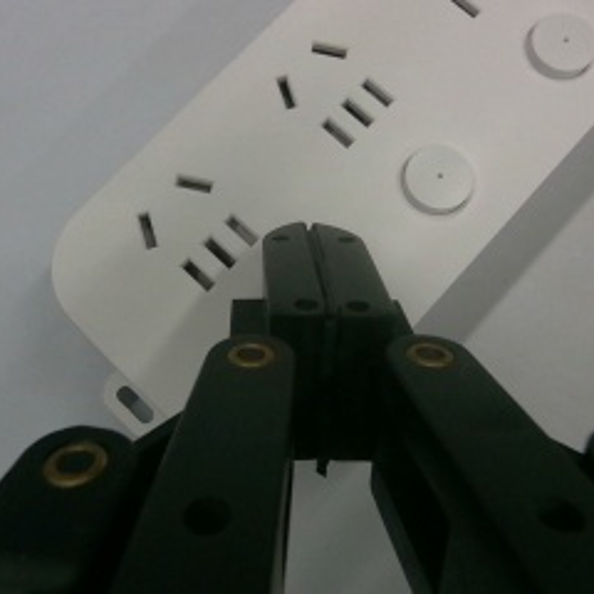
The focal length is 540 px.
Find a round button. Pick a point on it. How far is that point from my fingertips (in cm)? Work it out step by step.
Where the fingertips would meet: at (296, 274), depth ≈ 10.8 cm
Round button: at (436, 169), depth ≈ 11.2 cm
Forward = object depth - fingertip depth = 11.2 - 10.8 = 0.4 cm
Right of the fingertips ≈ 3.0 cm
Down from the fingertips ≈ -2.2 cm
Distance = sqrt(forward^2 + right^2 + down^2) = sqrt(0.4^2 + 3.0^2 + (-2.2)^2) = 3.7 cm
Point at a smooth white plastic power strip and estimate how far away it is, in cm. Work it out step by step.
Location: (394, 117)
Edges: (251, 47), (465, 266)
Size in pixels = sqrt((465 - 251)^2 + (266 - 47)^2) = 306 px
Physical size ≈ 6.7 cm
Distance from the camera = focal length * physical size / size in pixels = 540 * 6.7 / 306 = 11.8 cm
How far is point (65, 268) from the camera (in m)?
0.11
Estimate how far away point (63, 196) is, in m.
0.14
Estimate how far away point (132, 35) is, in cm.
15.3
